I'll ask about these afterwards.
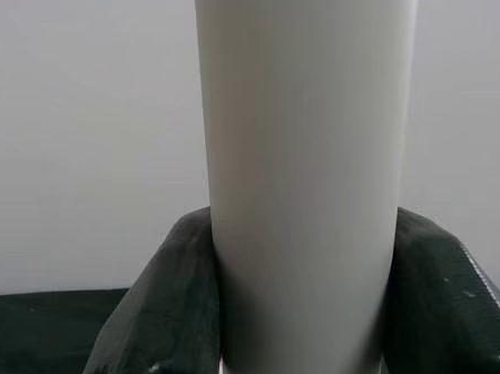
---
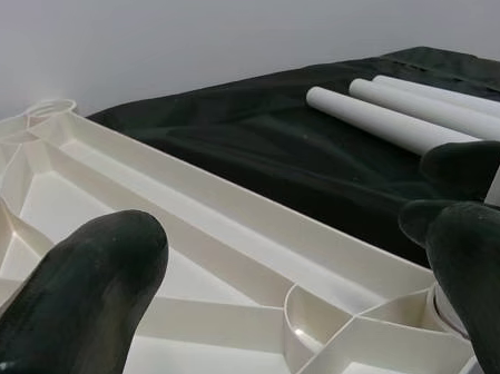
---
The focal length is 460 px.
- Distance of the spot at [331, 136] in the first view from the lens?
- 64 mm
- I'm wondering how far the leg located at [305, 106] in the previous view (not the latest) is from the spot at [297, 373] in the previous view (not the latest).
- 43 mm
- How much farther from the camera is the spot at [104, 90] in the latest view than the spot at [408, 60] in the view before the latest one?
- 482 mm
